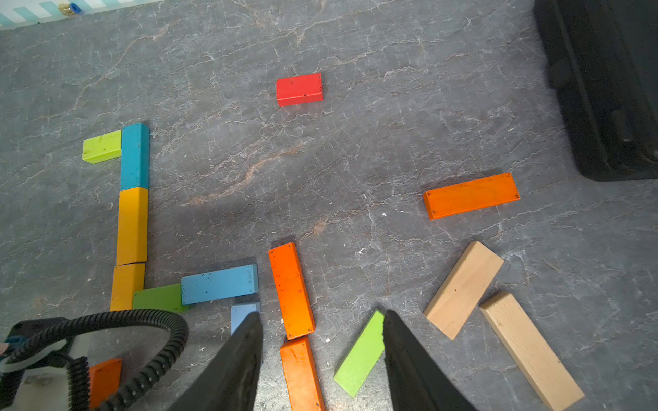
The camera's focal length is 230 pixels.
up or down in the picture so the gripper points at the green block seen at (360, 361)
down

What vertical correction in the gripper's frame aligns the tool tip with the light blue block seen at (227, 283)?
down by 10.7 centimeters

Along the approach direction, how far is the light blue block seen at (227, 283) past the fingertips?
12.8 centimeters

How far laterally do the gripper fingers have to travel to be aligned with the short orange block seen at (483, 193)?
right by 16.7 centimeters

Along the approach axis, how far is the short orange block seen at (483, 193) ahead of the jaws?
15.9 centimeters

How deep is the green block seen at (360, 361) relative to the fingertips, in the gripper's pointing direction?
7.4 centimeters

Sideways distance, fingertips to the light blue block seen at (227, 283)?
left by 11.0 centimeters

